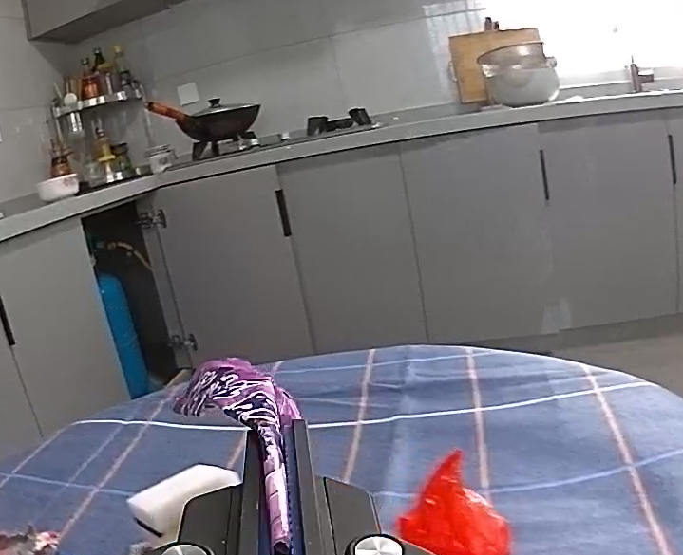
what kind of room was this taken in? it looks like a kitchen with grey cabinets.
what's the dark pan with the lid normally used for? it's normally used for cooking food, like stir-frying.
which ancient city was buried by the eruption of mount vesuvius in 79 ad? pompeii (herculaneum was buried too)
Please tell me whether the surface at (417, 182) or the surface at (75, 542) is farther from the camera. surface at (417, 182)
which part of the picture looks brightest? the top right corner is the brightest, with a washed-out white glare.
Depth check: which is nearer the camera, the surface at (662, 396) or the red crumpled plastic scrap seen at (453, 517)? red crumpled plastic scrap seen at (453, 517)
